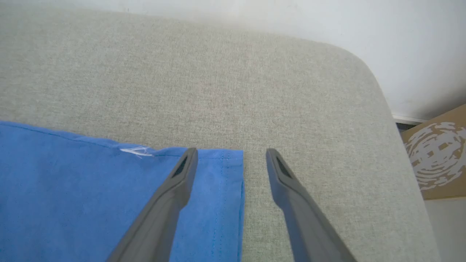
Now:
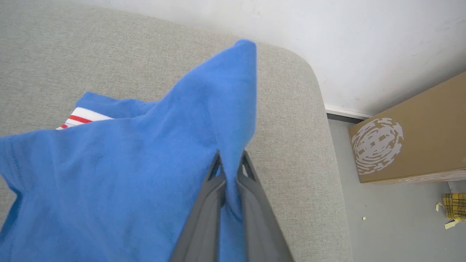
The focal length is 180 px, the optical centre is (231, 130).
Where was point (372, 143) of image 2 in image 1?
[430, 153]
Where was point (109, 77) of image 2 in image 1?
[123, 89]
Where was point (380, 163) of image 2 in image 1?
[442, 176]
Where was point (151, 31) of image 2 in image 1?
[174, 32]
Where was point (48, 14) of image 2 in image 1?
[56, 20]
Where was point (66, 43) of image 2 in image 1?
[73, 51]
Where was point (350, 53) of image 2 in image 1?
[406, 47]
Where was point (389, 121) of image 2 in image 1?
[452, 126]
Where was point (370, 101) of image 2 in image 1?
[424, 103]
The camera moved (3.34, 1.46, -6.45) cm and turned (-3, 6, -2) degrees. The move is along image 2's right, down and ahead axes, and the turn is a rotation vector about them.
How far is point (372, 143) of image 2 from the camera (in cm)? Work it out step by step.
In image 1: (430, 153)
Lens distortion: too large to triangulate
Estimated depth ~ 65.9 cm
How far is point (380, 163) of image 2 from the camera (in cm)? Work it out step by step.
In image 1: (442, 176)
Lens distortion: too large to triangulate
Estimated depth ~ 62.6 cm
